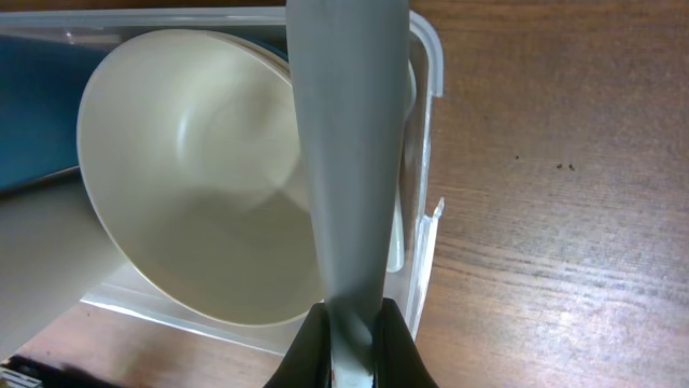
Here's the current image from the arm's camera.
The spot at pixel (475, 151) is how far from the camera, in inches? Digits only.
Answer: 9.0
The spot at pixel (599, 128) — depth, in inches? Digits only.
Answer: 8.0
Q: distance between the spot at pixel (507, 122) and the spot at pixel (72, 248), in inches? Digits only.
Answer: 10.8
How far is the spot at pixel (507, 122) from where the picture was taken, in inches? Digits only.
Answer: 8.5
At what distance from the camera does the spot at pixel (275, 189) appear, in inches? Digits only.
Answer: 10.0
Please report the distance between the lens and the spot at pixel (75, 165). [inches] Digits only.
Answer: 8.5
